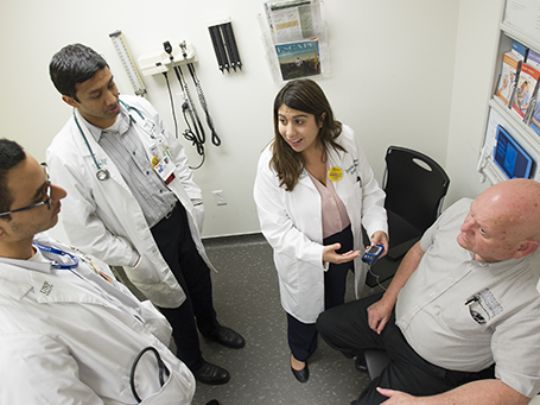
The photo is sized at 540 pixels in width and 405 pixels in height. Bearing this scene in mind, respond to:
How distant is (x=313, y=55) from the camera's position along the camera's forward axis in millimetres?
2027

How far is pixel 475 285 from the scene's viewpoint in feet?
4.14

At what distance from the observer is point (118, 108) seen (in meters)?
1.46

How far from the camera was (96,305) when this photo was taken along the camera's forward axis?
1.03 metres

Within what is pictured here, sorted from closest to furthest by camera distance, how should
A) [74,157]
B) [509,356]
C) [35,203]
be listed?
[35,203], [509,356], [74,157]

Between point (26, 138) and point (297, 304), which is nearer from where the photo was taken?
point (297, 304)

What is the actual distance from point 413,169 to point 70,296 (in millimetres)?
1673

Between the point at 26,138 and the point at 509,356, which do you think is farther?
the point at 26,138

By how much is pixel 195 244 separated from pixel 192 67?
104 centimetres

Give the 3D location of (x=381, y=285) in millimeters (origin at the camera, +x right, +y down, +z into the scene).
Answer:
(529, 401, 1769)

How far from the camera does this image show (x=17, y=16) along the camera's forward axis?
192 centimetres

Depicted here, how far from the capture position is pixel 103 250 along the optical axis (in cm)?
151

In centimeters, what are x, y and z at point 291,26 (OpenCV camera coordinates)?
(11, -93, 194)

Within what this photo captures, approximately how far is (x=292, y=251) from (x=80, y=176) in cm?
96

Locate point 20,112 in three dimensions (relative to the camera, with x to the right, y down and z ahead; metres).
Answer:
(-1.67, -0.60, 2.26)

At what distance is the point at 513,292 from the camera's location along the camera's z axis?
1.16 m

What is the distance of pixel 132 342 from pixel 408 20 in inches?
77.9

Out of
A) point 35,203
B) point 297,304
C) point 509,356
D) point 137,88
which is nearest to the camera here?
point 35,203

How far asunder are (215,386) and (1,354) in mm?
1425

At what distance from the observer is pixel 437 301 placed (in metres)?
1.36

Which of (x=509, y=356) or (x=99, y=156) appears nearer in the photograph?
(x=509, y=356)

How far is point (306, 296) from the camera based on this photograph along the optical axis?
5.61 feet

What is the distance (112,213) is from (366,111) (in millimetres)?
1574
